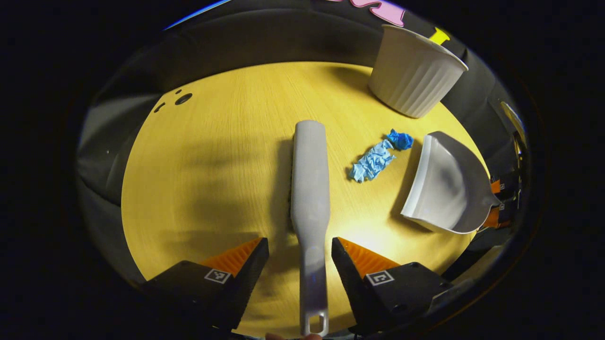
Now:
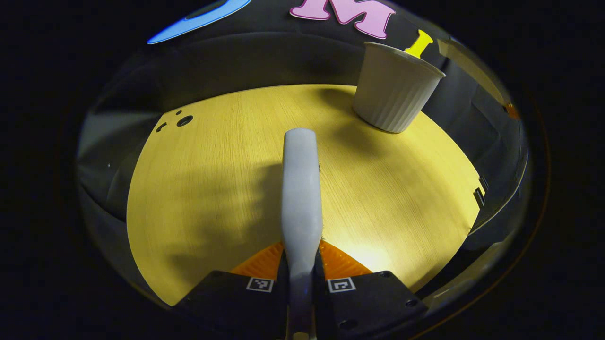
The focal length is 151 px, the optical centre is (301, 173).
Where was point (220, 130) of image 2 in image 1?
[220, 107]
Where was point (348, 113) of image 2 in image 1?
[364, 93]
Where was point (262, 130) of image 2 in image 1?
[262, 105]
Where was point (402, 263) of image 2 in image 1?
hidden
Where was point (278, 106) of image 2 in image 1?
[284, 82]
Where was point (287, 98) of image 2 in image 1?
[295, 75]
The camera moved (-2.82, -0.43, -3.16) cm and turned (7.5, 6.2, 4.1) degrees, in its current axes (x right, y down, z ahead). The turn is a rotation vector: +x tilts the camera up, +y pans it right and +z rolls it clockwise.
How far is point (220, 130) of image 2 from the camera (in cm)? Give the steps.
In image 1: (220, 107)
Lens distortion: too large to triangulate
Estimated depth ≈ 27.3 cm
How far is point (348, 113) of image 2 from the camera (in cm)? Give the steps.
In image 1: (364, 93)
Lens distortion: too large to triangulate
Estimated depth ≈ 34.4 cm
